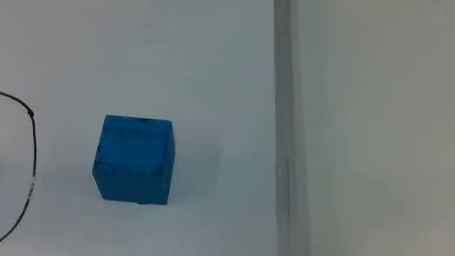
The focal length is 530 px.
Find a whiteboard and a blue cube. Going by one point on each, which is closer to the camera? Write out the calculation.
Whiteboard: pixel (89, 42), depth ≈ 49.1 cm
Blue cube: pixel (135, 154), depth ≈ 37.1 cm
Comparison: 37.1 < 49.1
Closer to the camera: blue cube
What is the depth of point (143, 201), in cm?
40.3
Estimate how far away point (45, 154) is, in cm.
42.9
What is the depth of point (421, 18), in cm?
51.6
